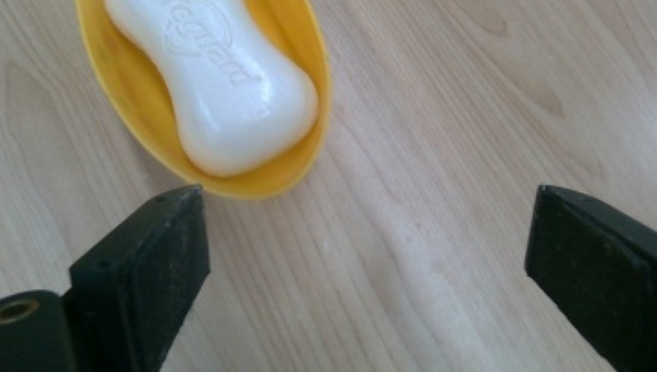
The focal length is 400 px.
The camera is separated from pixel (59, 87) by 0.190 m.
Of pixel (182, 129) and pixel (485, 90), the more distant from the viewpoint is pixel (485, 90).
Between pixel (317, 134) and pixel (405, 17), the one that lies farther from the camera is pixel (405, 17).
Relative to the camera, pixel (158, 173) sits at a depth of 0.184 m.
The scene depth at pixel (504, 145) is 0.192 m.
